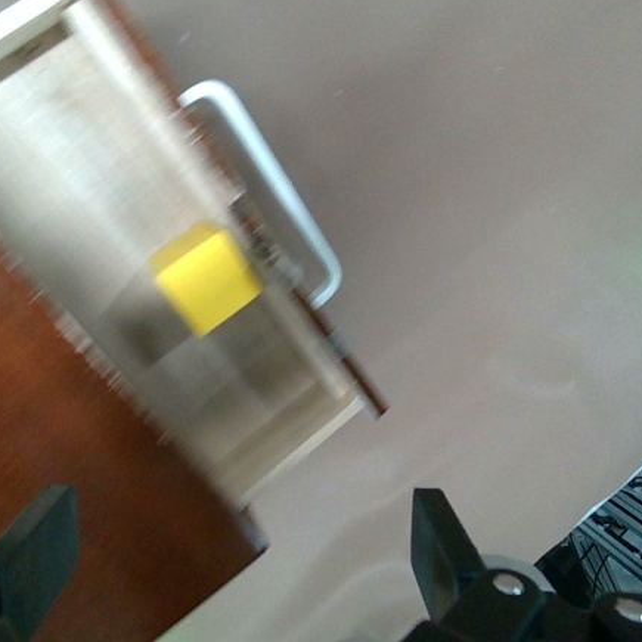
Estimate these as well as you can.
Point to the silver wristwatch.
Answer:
I can't find the silver wristwatch in this picture.
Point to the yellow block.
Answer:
204,278
